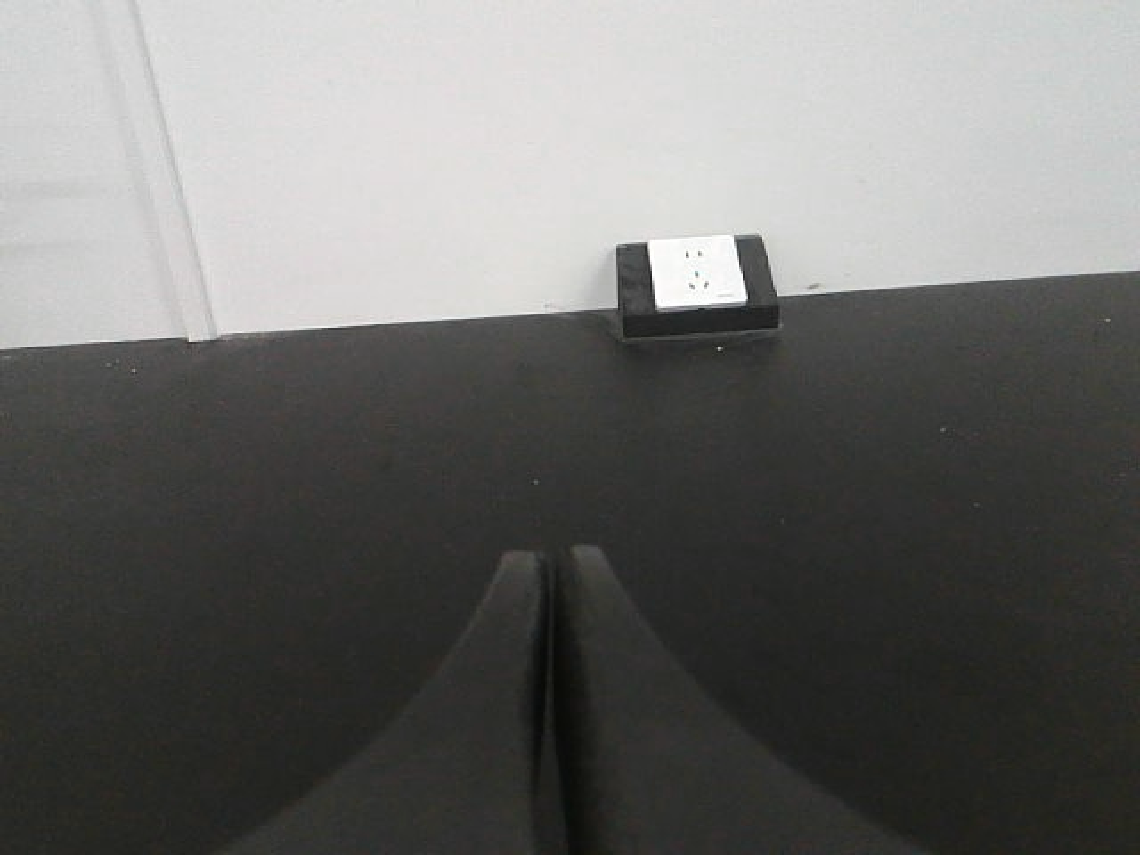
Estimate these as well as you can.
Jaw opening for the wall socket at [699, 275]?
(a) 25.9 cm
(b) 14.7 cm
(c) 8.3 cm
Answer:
c
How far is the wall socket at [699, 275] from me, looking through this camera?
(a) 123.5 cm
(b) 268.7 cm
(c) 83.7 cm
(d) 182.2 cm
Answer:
c
